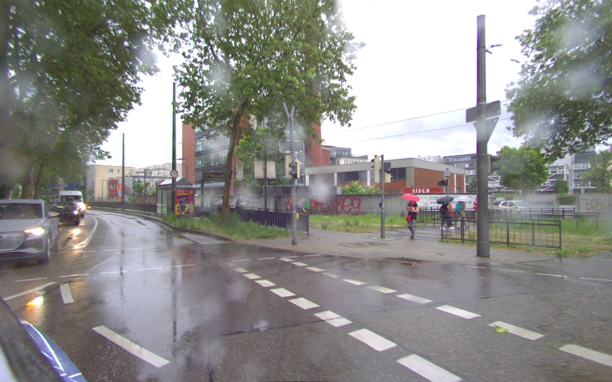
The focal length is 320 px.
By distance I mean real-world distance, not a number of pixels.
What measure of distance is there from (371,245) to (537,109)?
14.8 m

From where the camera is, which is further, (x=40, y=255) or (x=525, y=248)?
(x=525, y=248)

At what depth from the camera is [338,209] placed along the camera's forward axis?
1037 inches

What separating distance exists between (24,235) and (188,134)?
61564 mm

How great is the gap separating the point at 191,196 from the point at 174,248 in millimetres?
3478

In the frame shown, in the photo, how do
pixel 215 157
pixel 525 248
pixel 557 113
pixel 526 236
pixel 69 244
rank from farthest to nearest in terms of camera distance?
pixel 215 157
pixel 557 113
pixel 526 236
pixel 69 244
pixel 525 248

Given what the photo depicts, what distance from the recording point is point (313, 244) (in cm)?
1154

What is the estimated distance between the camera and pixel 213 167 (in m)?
59.0

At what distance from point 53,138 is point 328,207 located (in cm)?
2609

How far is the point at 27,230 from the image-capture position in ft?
25.4

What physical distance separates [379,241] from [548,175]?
45963mm

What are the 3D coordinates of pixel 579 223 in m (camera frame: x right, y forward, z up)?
(14.21, 16.21, -1.66)

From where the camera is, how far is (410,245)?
37.3 feet

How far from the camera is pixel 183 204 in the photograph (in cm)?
2121

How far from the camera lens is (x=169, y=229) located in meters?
19.0

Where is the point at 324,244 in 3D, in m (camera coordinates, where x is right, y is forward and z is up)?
(0.85, 11.45, -1.92)

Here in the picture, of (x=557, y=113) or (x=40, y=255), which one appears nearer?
(x=40, y=255)

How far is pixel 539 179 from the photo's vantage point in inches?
1755

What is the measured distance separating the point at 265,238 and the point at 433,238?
714 cm

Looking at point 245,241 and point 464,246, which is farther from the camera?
point 245,241

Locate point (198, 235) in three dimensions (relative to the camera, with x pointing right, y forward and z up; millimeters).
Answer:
(-4750, 14702, -2025)

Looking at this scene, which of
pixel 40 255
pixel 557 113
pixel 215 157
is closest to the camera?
pixel 40 255

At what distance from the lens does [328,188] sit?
29572mm
